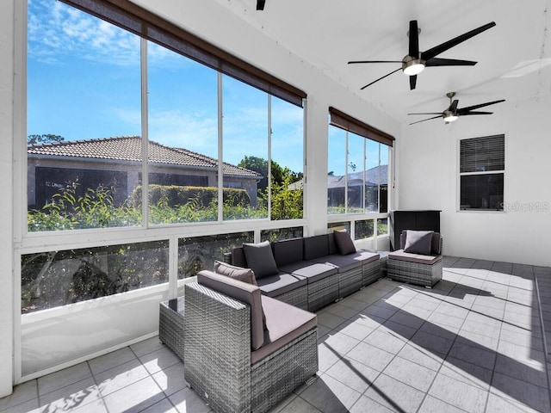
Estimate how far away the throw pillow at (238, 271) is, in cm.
219.1
